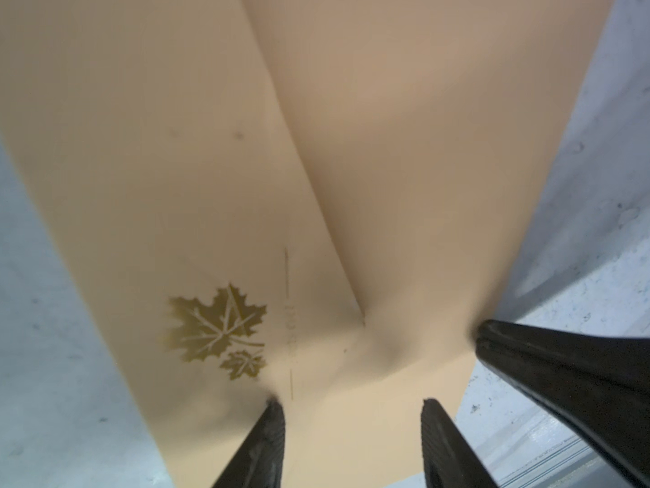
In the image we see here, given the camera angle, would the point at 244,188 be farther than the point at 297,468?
No

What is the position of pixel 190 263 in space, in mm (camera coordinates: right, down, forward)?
(-28, 4, 65)

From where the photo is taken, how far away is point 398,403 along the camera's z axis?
0.384 ft

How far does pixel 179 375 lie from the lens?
0.260ft

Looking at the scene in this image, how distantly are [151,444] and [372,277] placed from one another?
77 mm

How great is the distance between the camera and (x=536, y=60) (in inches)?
2.43

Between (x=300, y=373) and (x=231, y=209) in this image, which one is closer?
(x=231, y=209)

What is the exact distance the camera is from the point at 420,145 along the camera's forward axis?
2.58 inches

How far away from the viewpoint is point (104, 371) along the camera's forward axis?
7.2cm

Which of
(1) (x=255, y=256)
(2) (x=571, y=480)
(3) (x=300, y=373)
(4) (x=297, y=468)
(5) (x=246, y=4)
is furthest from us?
(2) (x=571, y=480)

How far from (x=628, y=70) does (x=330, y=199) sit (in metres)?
0.076

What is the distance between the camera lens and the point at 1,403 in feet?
0.223

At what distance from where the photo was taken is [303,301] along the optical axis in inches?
3.09

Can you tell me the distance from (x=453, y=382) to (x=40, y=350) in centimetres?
12.8

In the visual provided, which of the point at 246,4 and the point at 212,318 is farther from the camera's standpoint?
the point at 212,318

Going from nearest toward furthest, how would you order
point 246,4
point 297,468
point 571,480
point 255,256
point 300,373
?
point 246,4 → point 255,256 → point 300,373 → point 297,468 → point 571,480

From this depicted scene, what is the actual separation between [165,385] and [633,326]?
0.206 m

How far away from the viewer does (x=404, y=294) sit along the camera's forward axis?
88 millimetres

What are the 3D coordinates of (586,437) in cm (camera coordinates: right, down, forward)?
(7.1, 4.9, 8.1)

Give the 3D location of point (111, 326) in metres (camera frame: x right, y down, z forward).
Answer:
(-0.045, 0.016, 0.067)

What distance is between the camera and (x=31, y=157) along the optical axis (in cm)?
4.9

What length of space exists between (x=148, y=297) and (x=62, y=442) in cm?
4.7

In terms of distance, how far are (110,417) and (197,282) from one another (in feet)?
0.144
